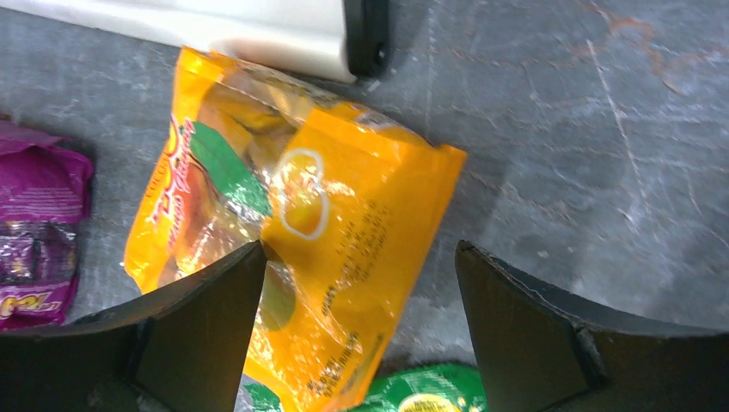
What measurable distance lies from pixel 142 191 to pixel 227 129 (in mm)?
169

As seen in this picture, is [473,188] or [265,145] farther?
[473,188]

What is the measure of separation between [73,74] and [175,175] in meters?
0.227

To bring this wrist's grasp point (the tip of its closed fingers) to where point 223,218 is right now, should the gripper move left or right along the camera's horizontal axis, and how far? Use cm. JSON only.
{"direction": "left", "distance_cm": 5.7}

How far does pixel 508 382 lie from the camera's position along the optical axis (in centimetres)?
9.6

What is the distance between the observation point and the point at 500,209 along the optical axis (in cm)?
17.9

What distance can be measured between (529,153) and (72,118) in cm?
35.3

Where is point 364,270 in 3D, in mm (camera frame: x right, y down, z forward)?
(1, 23, 136)

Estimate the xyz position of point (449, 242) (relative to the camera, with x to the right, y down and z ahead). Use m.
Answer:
(0.044, 0.018, 0.189)

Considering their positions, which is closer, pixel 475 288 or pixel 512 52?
pixel 475 288

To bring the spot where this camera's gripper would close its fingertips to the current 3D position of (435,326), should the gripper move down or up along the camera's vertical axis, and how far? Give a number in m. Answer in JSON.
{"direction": "down", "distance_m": 0.045}

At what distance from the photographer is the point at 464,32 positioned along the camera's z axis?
18.5cm

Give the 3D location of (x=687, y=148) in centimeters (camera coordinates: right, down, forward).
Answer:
(13.3, -2.4, 15.1)

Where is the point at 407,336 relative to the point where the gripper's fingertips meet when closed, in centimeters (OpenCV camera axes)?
(2.6, 5.3, 4.9)

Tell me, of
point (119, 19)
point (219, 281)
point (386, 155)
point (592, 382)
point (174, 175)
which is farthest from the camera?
point (119, 19)

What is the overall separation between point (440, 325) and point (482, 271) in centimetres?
8.7

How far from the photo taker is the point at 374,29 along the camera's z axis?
0.578 ft

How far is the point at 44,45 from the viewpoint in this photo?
32.3cm

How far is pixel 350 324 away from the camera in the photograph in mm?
144

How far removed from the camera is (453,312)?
18.9cm

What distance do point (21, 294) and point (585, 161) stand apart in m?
0.375

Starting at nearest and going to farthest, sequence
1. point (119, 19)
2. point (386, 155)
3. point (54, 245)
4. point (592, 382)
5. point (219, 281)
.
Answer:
point (592, 382)
point (219, 281)
point (386, 155)
point (119, 19)
point (54, 245)

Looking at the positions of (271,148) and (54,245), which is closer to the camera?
(271,148)

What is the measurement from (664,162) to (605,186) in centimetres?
2.3

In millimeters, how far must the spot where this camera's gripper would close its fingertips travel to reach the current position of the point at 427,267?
59

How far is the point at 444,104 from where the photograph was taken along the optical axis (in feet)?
0.621

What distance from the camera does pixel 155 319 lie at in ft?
0.237
